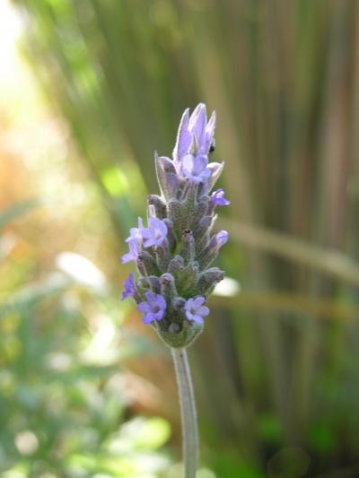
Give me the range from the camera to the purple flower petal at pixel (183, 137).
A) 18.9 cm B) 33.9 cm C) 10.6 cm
A
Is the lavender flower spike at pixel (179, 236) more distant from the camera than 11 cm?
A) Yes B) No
A
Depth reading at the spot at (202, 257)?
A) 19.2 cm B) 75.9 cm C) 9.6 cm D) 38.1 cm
A
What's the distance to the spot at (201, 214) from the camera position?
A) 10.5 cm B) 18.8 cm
B
